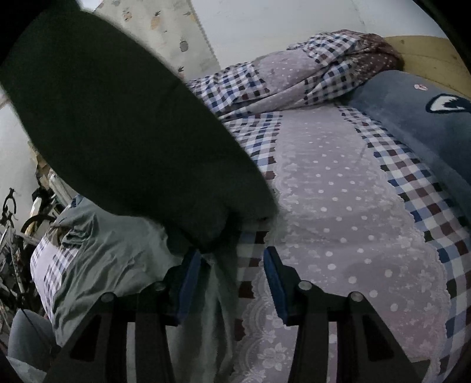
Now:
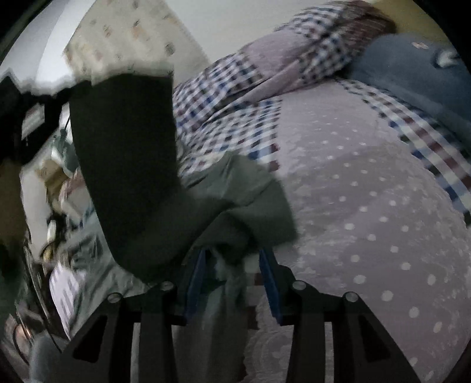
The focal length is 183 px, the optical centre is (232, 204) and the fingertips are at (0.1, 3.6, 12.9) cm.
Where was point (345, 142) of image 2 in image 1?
[333, 164]
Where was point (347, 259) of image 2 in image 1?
[322, 253]
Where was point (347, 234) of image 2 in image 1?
[324, 236]
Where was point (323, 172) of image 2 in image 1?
[310, 186]
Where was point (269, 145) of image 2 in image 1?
[267, 157]
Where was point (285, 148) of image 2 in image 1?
[281, 162]
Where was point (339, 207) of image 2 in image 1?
[320, 215]
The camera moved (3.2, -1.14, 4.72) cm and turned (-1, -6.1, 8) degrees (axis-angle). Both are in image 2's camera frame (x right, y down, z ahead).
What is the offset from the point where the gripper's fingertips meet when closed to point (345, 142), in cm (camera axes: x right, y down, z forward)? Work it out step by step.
Match in image 1: (333, 164)
Lens distortion: too large to triangulate
Estimated depth ≈ 24.4 cm
Right of the camera ≈ 18.7 cm
Down from the camera ≈ -10.1 cm
From the fingertips = (right, down, depth) − fingertips = (18.7, -10.1, 24.4) − (0.1, 3.6, 12.9) = (18.6, -13.7, 11.5) cm
Between the fingers? no
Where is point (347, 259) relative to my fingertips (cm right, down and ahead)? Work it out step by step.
Match in image 1: (322, 253)
Lens distortion: too large to triangulate
Estimated depth ≈ 14.2 cm
Right of the camera ≈ 11.0 cm
Down from the camera ≈ 5.3 cm
From the fingertips = (right, down, depth) − fingertips = (11.0, 5.3, 14.2) − (0.1, 3.6, 12.9) = (10.9, 1.7, 1.3) cm
Between the fingers? no
